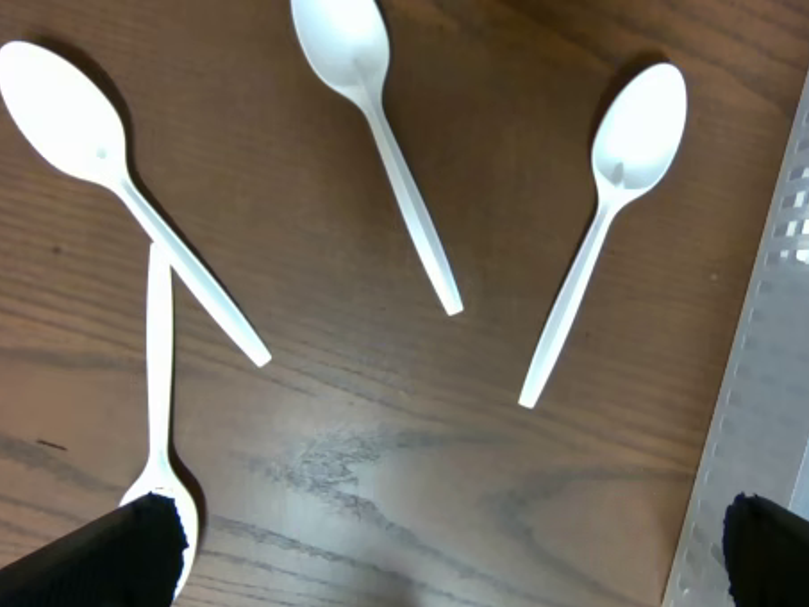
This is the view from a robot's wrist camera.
[INFO] the white plastic spoon @ (59, 108) sideways correction: 0.17 meters left
[INFO] in-hand camera vertical offset from the gripper's centerline to the white plastic spoon @ (59, 108): 0.05 meters up
[INFO] TCP to the white plastic spoon @ (59, 108) along tool axis: 0.19 meters
